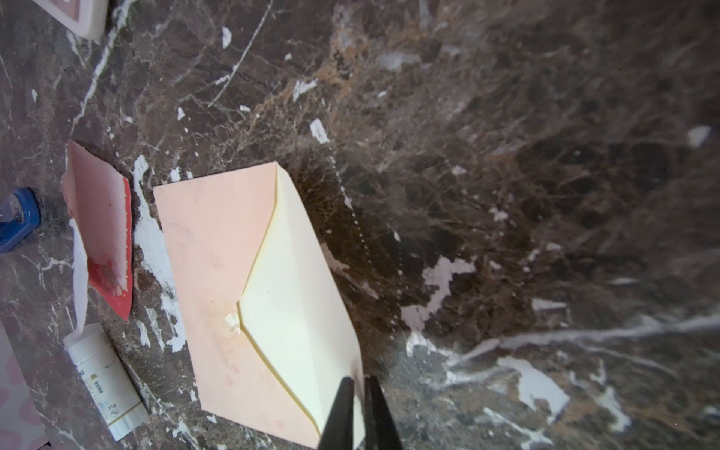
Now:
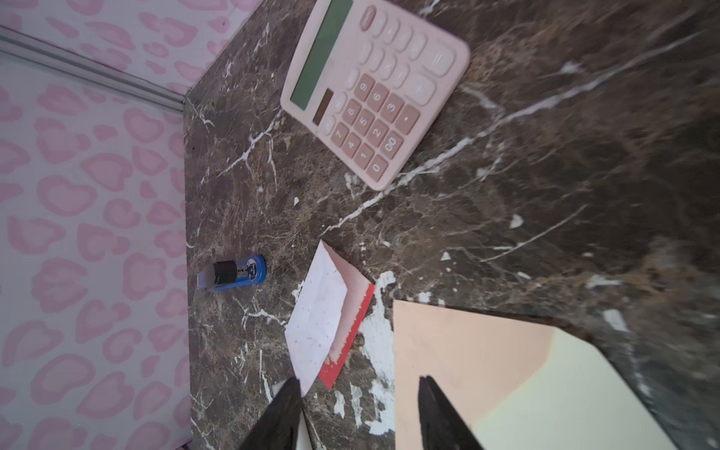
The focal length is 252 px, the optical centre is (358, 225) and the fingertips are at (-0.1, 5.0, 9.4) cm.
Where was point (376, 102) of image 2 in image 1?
out of view
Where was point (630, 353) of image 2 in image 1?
[334, 167]
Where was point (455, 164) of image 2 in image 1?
out of view
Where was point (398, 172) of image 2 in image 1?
[107, 6]
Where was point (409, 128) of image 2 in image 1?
out of view
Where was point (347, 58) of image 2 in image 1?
out of view
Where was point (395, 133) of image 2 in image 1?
out of view
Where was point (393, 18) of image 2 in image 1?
out of view
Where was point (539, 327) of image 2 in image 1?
[266, 168]
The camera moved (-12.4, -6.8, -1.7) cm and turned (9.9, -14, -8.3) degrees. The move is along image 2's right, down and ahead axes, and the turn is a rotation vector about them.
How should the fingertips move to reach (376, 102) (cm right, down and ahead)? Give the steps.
Same point in image 1: out of view, so can't triangulate
Depth by eye ≈ 21.3 cm
Right of the camera ≈ 1.6 cm
Down from the camera ≈ -9.7 cm
From the fingertips = (right, down, depth) - fingertips = (1.6, -9.7, 21.3) - (-0.1, 5.0, 9.4) = (1.7, -14.7, 11.9) cm
Would closing now pinch that exact spot? no
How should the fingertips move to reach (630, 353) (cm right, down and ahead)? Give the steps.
Same point in image 1: (334, 167)
Lens distortion: small
Without the rotation = (334, 167) rotated by (-9.9, 14, 8.3) degrees = (401, 213)
Shift in x = 401 - 630 = -229 px
Pixels from centre = 401 - 358 = 43 px
Depth = (focal length * move right - pixels from centre * move ahead) / shift = (252 * (-12.4) - 43 * (-1.7)) / (-229) = (-3124.8 - (-73.1)) / (-229) = -3051.7 / (-229) = 13.3 cm
Right of the camera ≈ 14.4 cm
Down from the camera ≈ 6.3 cm
From the fingertips = (right, down, depth) - fingertips = (14.4, 6.3, 13.3) - (-0.1, 5.0, 9.4) = (14.5, 1.3, 3.9) cm
Would closing now pinch that exact spot? no
